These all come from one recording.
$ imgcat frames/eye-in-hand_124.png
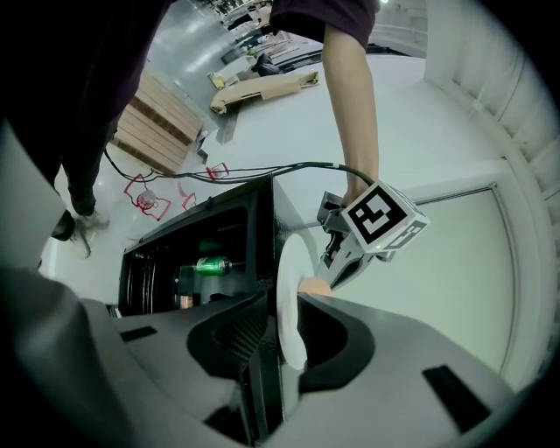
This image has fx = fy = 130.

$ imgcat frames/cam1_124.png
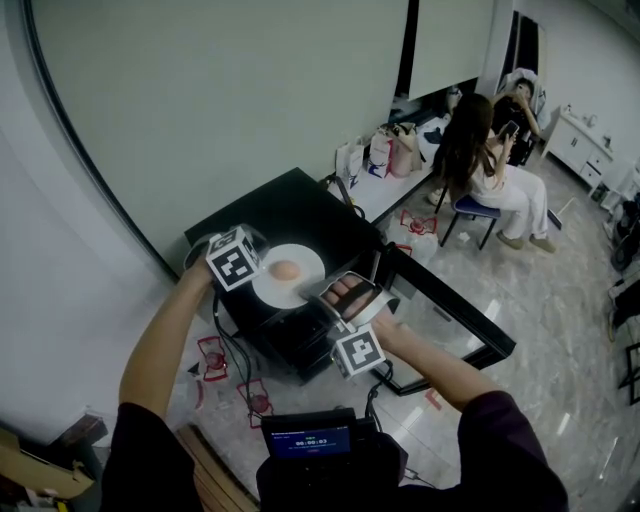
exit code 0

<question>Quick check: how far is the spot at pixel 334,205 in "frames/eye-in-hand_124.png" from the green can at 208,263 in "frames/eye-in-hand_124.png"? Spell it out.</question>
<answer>thirty-eight centimetres</answer>
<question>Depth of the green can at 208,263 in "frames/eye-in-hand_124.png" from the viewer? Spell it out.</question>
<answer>thirty-six centimetres</answer>
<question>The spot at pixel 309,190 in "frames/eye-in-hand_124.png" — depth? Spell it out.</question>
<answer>seventy-two centimetres</answer>
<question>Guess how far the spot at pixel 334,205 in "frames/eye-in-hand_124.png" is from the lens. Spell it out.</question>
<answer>twenty-four centimetres</answer>
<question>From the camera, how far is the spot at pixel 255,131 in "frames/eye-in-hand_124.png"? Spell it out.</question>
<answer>one hundred six centimetres</answer>
